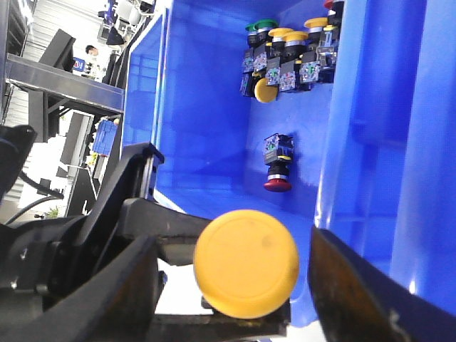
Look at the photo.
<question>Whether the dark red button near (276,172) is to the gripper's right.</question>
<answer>Yep</answer>
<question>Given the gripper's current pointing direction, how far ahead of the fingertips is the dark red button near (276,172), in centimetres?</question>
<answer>37.7 centimetres forward.</answer>
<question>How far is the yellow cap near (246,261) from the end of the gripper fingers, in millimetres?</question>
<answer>16 millimetres away.</answer>
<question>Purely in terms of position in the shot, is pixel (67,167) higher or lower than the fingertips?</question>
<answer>In the shot, pixel (67,167) appears higher than the fingertips.</answer>
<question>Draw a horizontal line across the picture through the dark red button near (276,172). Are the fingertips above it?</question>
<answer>Nope.</answer>
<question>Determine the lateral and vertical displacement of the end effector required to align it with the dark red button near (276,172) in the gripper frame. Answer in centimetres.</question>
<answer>It's 7.3 centimetres right and 12.1 centimetres down in the gripper's frame.</answer>
